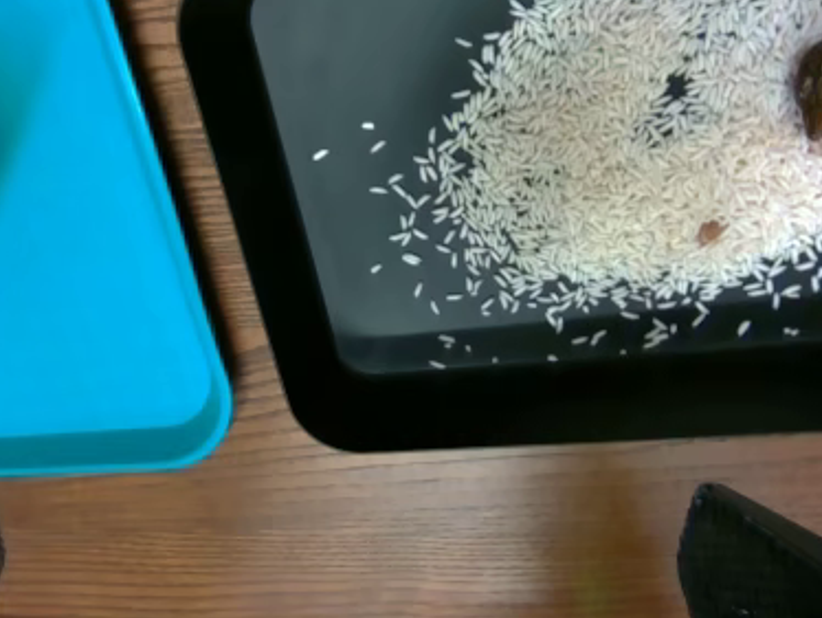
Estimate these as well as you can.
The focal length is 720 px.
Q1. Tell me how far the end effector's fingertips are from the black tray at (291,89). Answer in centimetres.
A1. 19.7

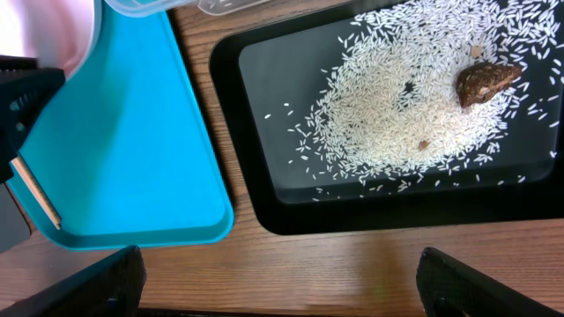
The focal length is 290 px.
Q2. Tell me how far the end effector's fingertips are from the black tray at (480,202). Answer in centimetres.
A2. 24.0

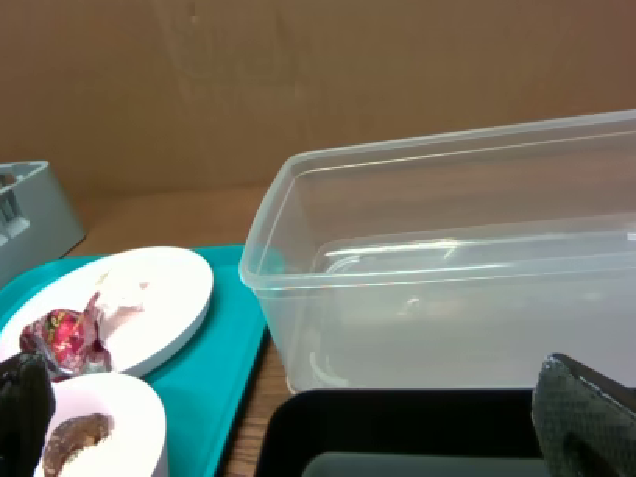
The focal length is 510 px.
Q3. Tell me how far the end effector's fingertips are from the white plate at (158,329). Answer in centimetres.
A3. 34.7

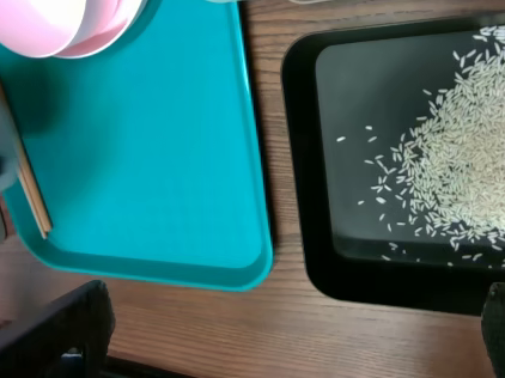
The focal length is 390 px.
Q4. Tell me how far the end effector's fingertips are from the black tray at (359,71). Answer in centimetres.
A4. 19.6

